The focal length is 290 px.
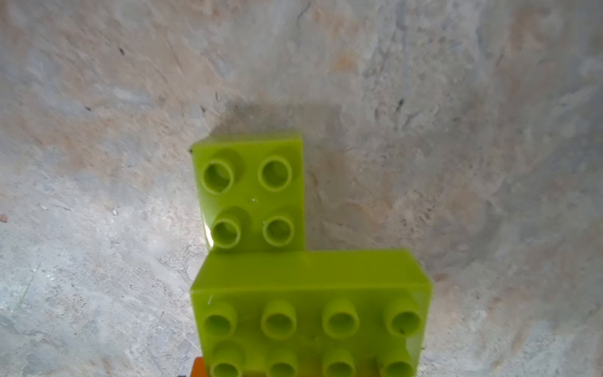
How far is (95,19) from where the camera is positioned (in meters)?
0.093

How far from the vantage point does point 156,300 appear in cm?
12.1

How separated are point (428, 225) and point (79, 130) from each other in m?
0.132

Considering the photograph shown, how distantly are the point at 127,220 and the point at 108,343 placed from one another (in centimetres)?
6.6

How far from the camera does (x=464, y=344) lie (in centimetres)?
12.8

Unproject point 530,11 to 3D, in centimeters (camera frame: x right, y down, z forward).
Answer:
(6.7, -4.7, 9.5)

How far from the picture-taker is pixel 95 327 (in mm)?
125

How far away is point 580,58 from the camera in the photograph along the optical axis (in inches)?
3.86

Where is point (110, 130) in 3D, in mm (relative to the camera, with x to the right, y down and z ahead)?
(-68, -19, 102)

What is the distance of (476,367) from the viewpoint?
132mm

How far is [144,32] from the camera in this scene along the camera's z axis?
0.094 meters

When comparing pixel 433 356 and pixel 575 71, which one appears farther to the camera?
pixel 433 356

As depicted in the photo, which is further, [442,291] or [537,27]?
[442,291]

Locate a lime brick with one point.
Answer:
[308,308]

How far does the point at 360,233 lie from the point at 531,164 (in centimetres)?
6.2

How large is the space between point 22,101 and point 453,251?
0.546 ft

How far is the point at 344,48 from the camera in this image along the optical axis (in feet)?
0.316
